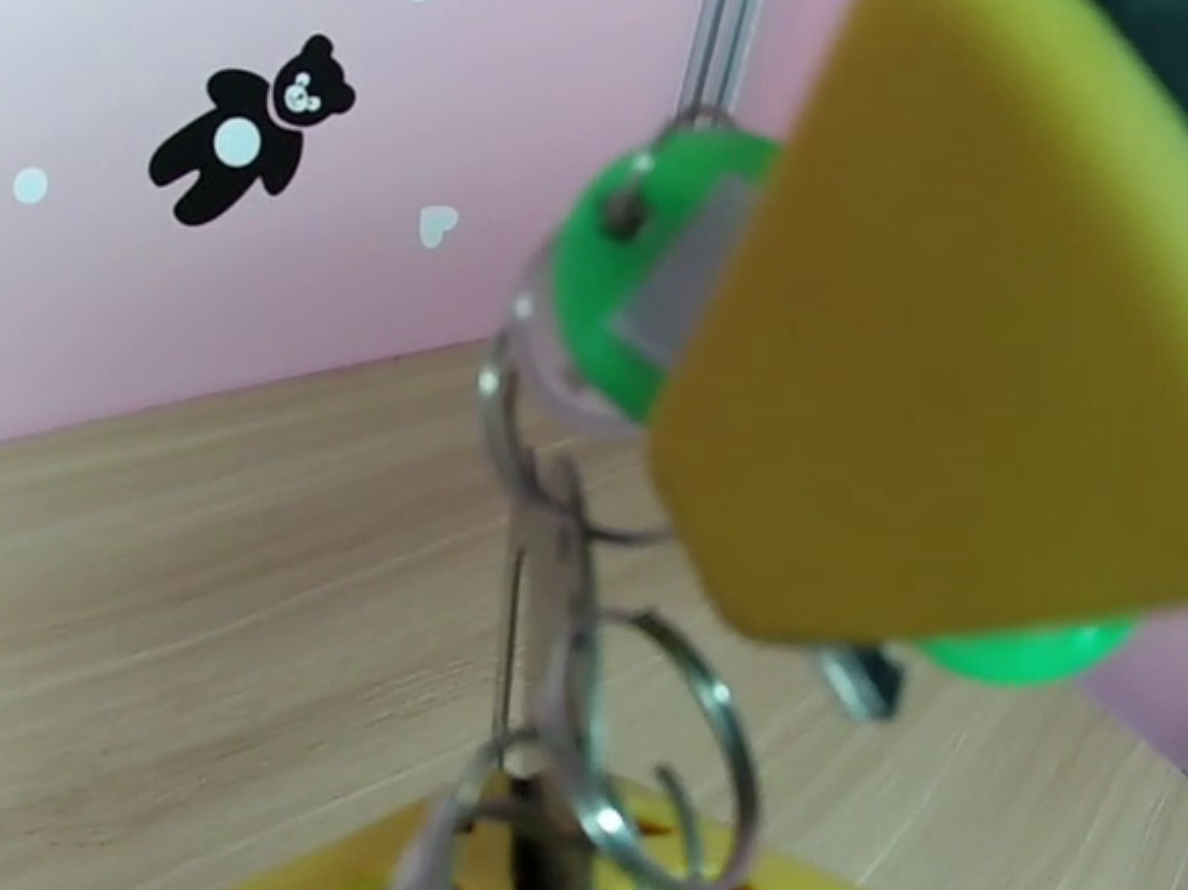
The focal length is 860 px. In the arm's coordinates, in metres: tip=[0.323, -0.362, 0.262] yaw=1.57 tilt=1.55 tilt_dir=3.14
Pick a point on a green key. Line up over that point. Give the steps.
Green key: at (615, 284)
Going straight down, the gripper lands at: (564, 807)
Gap right in the picture ~ -0.010 m (as if seen from straight overhead; perspective puts the point's pixel right of the landing spot)
Gap up in the picture ~ 0.000 m
Picture right, in the arm's axes = (cos(yaw), sin(yaw)) = (cos(1.57), sin(1.57)) = (0.001, 1.000)
Picture up, in the arm's axes = (-sin(yaw), cos(yaw)) = (-1.000, 0.001)
Move = gap right * picture right + gap up * picture up = -0.010 * (0.001, 1.000) + 0.000 * (-1.000, 0.001) = (0.000, -0.010) m
Goal = tip + move = (0.323, -0.362) + (0.000, -0.010) = (0.323, -0.372) m
Length of the move = sqrt(0.000**2 + (-0.010)**2) = 0.010 m
Already lined up (within 0.02 m)? 0.010 < 0.02, so yes
